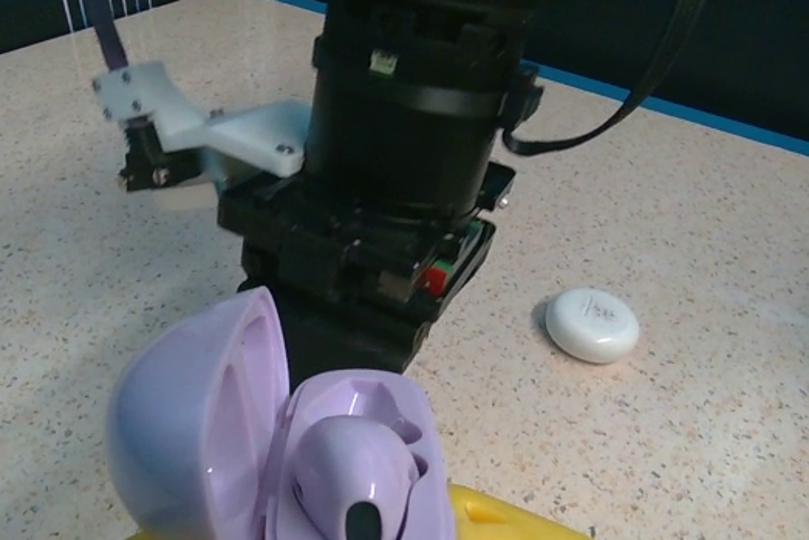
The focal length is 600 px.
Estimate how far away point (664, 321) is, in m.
0.36
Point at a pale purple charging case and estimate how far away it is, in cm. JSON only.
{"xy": [206, 426], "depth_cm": 5.7}
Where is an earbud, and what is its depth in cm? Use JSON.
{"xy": [355, 464], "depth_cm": 5.9}
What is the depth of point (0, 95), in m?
0.50
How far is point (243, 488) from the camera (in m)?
0.06
